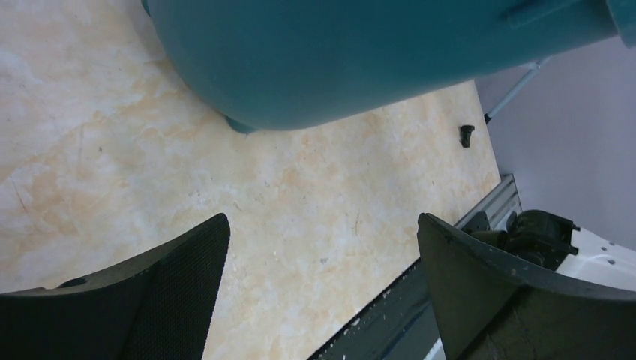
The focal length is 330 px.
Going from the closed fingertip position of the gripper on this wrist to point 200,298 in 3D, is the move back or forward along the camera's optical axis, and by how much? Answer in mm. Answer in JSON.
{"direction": "back", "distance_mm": 35}

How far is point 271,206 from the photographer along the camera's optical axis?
32.1cm

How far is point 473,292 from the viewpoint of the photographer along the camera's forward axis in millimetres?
93

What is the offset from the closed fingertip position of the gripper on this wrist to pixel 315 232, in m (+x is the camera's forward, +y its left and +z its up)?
(0.204, 0.009, -0.038)

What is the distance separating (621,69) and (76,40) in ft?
2.610

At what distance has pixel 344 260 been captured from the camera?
1.235ft

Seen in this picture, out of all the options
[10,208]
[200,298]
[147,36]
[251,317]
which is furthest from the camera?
[251,317]

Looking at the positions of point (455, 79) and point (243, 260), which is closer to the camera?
point (455, 79)

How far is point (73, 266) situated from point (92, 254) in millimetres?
12

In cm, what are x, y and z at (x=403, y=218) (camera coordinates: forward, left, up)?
(46.2, -11.4, -5.5)

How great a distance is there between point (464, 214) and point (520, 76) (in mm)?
322

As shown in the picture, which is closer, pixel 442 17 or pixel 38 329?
pixel 38 329

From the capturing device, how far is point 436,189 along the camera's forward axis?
533 mm

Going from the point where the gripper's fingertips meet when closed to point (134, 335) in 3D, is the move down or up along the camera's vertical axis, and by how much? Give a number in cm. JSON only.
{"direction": "down", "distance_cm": 1.7}

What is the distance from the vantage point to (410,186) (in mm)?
485

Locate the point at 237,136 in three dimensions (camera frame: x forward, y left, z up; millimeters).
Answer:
(306, 81, 41)

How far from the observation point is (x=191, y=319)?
10.7 centimetres

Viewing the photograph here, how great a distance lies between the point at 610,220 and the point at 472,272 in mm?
785

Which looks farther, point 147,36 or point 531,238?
point 531,238

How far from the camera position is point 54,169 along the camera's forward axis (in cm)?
21.3

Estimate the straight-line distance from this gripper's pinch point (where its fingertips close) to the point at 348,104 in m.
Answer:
0.097

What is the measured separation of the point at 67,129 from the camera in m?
0.220

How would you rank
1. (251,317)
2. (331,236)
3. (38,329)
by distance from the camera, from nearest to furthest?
1. (38,329)
2. (251,317)
3. (331,236)

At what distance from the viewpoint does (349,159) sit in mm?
405

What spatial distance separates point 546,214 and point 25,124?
1.923ft

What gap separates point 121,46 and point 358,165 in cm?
27.5

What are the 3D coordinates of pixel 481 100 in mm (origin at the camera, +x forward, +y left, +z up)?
(725, -357, 178)
